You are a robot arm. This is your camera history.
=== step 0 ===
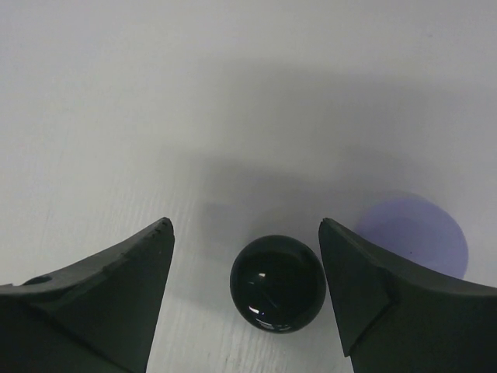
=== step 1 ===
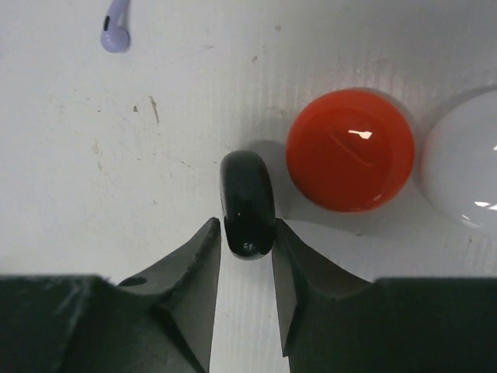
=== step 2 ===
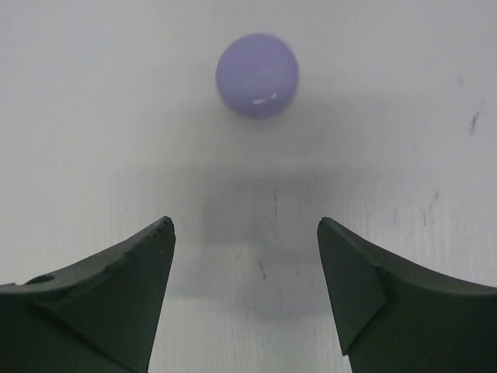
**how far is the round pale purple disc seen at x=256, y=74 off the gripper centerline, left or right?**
0.2 inches to the right

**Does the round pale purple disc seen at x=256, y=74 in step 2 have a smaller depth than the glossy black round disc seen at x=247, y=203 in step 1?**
No

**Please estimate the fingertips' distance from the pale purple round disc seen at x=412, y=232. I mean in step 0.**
3.0 inches

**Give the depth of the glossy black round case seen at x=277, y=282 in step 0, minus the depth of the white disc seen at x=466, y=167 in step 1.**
2.1 inches

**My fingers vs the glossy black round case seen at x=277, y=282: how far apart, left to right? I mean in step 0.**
0.6 inches to the right

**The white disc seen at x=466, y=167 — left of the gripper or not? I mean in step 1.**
No

